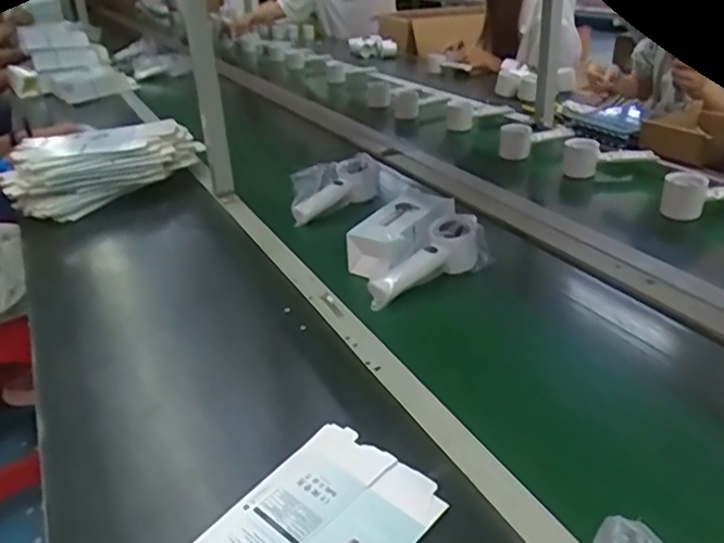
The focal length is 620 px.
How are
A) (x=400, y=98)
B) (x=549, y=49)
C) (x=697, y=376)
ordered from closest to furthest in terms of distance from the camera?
(x=697, y=376)
(x=549, y=49)
(x=400, y=98)

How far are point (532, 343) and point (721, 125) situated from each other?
1.907ft

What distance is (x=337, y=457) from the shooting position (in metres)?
0.506

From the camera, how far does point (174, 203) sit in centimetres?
99.9

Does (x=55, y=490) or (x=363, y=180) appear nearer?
(x=55, y=490)

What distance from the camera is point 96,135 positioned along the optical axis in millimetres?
1066

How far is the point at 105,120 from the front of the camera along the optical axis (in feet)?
4.904

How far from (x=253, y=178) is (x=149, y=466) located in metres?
0.559

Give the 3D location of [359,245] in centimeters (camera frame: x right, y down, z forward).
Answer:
(-0.3, -3.2, 76.3)

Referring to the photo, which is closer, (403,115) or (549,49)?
(549,49)

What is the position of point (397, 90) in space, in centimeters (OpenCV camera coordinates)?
(8.0, -41.0, 139.9)

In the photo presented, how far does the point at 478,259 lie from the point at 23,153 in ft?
2.447

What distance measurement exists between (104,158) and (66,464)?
23.61 inches

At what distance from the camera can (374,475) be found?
0.487 m

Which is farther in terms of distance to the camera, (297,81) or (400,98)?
(297,81)

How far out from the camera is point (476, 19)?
1.929 metres

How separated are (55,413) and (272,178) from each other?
483 millimetres

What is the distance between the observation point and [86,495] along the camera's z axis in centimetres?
51.6

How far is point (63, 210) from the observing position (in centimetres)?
95.5

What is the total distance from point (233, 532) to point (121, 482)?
12.6 cm

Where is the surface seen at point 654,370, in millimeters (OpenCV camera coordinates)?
(302, 103, 637)

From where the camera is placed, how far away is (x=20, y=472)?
49.21 inches

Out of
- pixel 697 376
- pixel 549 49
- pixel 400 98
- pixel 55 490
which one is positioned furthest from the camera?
pixel 400 98
